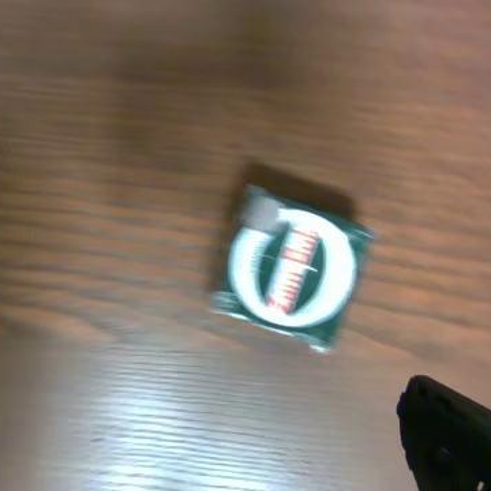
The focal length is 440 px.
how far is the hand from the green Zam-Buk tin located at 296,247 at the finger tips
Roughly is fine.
5 inches.

